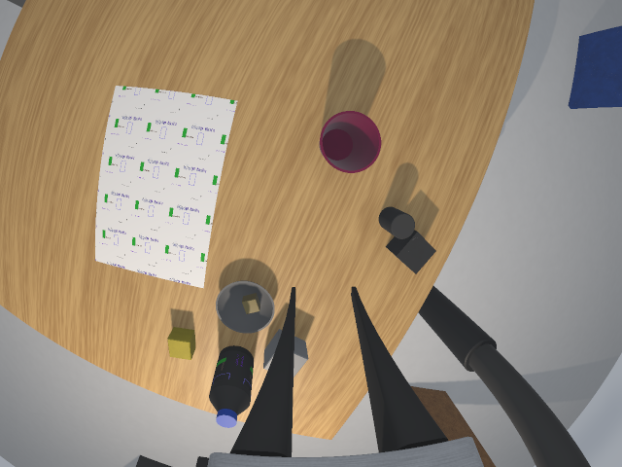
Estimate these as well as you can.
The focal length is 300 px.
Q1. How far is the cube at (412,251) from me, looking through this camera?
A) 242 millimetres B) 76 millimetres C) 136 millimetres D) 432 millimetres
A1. D

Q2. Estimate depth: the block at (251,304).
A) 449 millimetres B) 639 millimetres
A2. A

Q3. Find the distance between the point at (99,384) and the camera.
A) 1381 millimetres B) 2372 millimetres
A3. A

